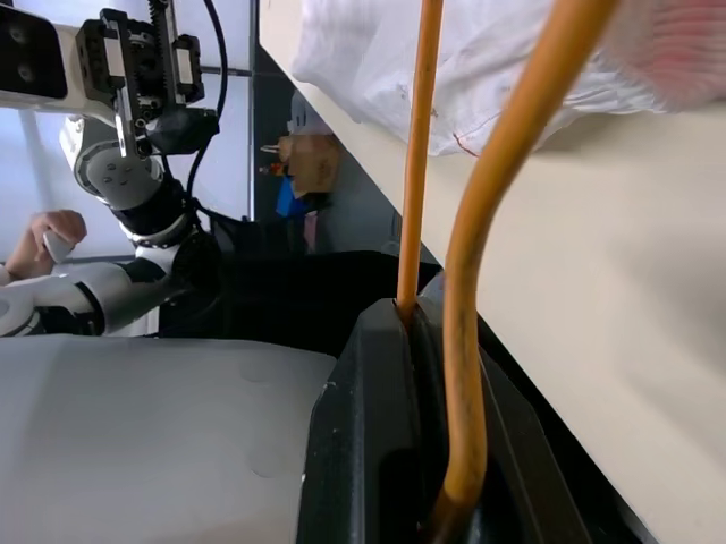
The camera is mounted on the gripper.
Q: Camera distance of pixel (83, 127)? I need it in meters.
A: Estimated at 0.330 m.
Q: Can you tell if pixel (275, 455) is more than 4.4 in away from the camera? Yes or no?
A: yes
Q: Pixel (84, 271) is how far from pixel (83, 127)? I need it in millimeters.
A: Roughly 141 mm.
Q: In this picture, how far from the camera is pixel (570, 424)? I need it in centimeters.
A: That's 15.7 cm.
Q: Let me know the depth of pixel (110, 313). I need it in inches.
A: 15.9 in from the camera.
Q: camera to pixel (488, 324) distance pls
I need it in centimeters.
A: 19.1 cm or so.
